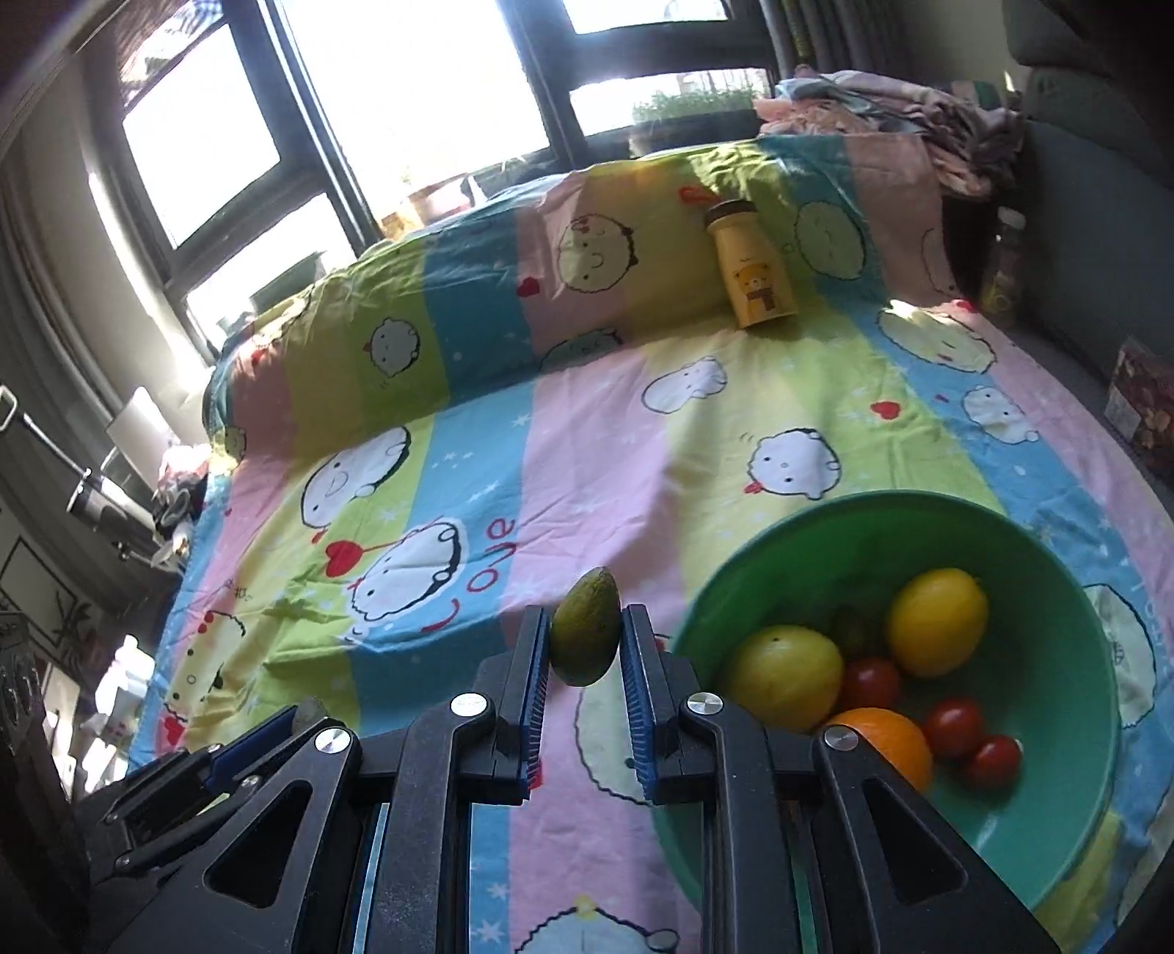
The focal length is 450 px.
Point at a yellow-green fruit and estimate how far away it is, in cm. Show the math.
Position in the image: (585, 637)
Edge pixels: (549, 627), (621, 627)
Size in the image = 621 - 549 = 72 px
Real size ≈ 1.8 cm
Depth = focal length · real size / size in the image = 450 · 1.8 / 72 = 11.2 cm
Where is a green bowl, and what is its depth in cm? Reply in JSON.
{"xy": [830, 529], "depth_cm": 19.1}
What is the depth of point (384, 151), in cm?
83.2
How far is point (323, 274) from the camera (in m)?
1.015
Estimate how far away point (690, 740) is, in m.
0.073
